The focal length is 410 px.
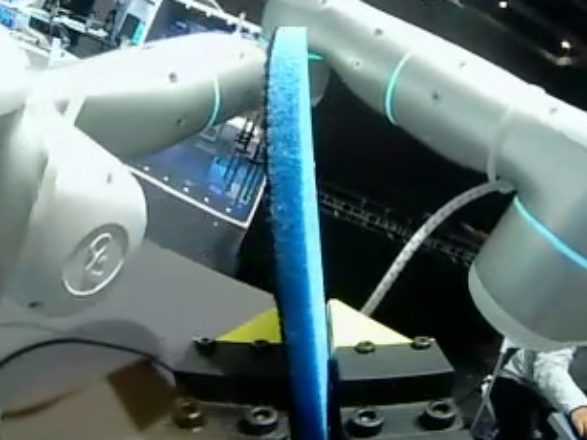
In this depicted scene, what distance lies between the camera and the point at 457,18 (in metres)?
1.981

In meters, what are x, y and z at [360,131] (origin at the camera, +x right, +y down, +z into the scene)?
(0.387, -0.514, 2.290)

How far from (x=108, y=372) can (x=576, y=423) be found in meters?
1.121

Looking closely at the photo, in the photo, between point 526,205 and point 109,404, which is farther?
point 109,404

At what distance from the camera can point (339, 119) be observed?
7.474 feet

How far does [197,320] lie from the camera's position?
2.585ft

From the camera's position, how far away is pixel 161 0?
5014 mm

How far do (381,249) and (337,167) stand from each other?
0.569 meters

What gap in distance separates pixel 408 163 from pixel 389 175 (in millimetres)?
135

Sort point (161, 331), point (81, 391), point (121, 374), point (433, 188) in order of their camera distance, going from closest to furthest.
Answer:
point (81, 391) < point (121, 374) < point (161, 331) < point (433, 188)

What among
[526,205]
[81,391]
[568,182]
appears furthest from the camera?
[81,391]

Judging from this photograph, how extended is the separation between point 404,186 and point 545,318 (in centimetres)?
222.3

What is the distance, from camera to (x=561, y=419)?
863 mm

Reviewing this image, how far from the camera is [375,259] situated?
2447 mm

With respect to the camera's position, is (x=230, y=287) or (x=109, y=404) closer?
(x=109, y=404)

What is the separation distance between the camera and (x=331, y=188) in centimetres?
240.6

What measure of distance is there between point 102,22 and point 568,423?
637.9 centimetres

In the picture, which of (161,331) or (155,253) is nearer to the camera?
(161,331)

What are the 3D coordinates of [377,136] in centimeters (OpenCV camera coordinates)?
(49.1, -48.3, 229.7)

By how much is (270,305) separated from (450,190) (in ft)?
5.909

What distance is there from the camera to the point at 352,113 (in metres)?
2.260

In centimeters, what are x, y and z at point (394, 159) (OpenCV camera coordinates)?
(60.3, -35.3, 234.1)

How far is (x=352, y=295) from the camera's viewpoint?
252.3 centimetres
